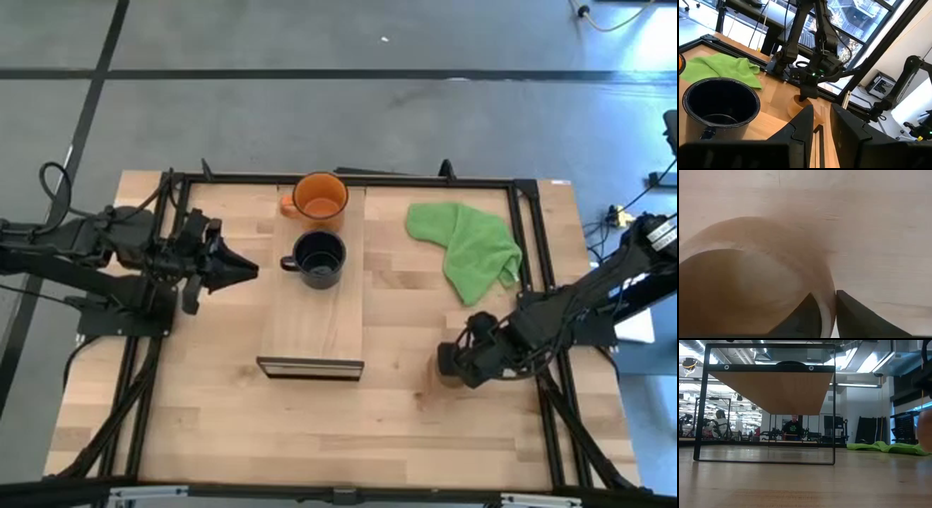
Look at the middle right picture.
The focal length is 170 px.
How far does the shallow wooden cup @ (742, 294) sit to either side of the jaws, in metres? 0.063 m to the left
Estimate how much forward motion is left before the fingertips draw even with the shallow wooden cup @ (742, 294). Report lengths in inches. 0.7 in
